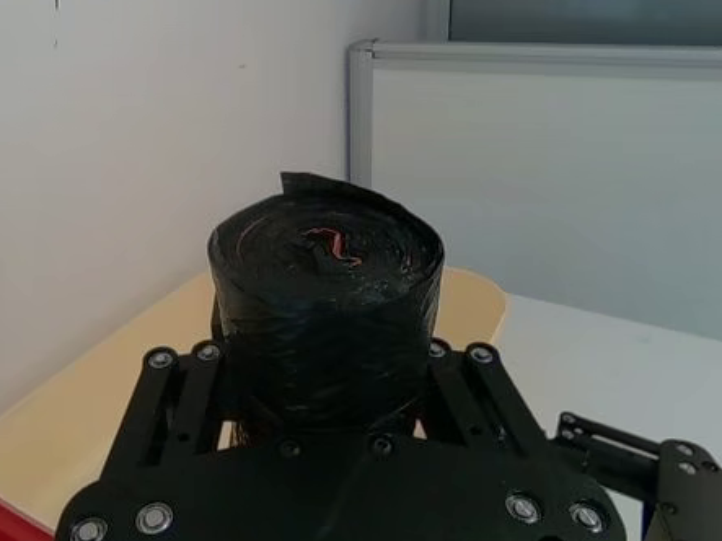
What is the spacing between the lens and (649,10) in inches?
36.60

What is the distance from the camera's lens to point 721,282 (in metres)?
0.742

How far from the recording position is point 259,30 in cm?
59.5

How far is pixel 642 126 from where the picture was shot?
0.700 meters

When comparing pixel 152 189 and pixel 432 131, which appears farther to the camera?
pixel 432 131

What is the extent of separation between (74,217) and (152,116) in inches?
4.14

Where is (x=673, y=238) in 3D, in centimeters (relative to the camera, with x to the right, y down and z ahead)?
(34.7, -3.6, 73.9)

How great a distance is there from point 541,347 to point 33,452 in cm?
47.8

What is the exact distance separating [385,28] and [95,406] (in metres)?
0.615

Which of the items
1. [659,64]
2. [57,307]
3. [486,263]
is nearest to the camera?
[57,307]

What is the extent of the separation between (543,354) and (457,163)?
252 millimetres

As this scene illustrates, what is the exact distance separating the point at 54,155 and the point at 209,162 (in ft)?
0.560

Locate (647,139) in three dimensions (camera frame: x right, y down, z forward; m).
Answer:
(0.306, -0.141, 0.704)

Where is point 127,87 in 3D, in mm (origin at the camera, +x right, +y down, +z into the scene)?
(-177, -139, 468)

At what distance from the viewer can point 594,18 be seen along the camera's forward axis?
955mm

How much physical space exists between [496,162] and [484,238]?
0.098 metres

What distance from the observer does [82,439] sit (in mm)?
455

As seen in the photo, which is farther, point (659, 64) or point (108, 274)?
point (659, 64)

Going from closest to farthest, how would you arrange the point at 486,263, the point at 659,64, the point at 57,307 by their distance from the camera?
the point at 57,307, the point at 659,64, the point at 486,263

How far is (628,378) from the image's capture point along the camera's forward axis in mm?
632

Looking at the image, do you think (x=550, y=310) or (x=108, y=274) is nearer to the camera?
(x=108, y=274)

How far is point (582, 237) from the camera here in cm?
76.9

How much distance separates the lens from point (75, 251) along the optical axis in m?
0.466
